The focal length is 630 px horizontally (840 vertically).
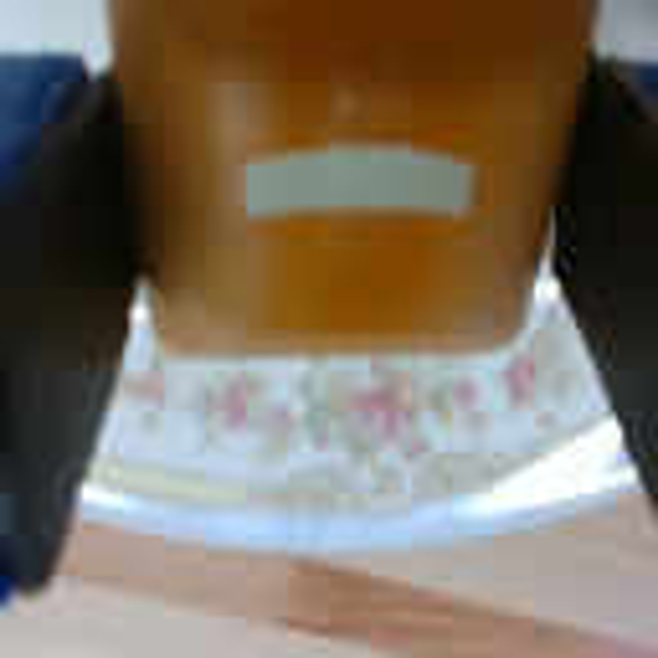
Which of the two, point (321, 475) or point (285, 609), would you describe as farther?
point (285, 609)

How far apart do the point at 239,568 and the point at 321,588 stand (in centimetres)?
2.8

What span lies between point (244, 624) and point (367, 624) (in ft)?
0.142

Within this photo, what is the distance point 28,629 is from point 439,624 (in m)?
0.147

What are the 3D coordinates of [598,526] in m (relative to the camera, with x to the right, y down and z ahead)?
(0.082, 0.045, 0.195)

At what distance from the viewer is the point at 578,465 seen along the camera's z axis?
0.133 metres

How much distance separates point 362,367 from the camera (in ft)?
0.442

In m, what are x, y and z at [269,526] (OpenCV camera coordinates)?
(-0.014, 0.034, 0.146)

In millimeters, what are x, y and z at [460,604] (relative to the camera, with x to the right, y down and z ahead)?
(43, 69, 213)

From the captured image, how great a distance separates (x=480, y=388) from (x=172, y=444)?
0.068 m

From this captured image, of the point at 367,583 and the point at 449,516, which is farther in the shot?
the point at 367,583

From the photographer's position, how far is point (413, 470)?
140 mm

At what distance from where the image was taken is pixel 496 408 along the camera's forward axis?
13.3 cm

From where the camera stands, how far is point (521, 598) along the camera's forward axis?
0.688ft

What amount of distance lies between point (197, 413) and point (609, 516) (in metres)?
0.128

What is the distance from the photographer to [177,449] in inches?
5.57

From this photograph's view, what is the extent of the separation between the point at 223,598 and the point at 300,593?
2.7cm

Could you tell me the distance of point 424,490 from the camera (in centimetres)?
14.1

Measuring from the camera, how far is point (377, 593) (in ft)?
0.703

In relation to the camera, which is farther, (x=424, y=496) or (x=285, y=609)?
(x=285, y=609)

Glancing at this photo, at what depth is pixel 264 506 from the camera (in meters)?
0.145
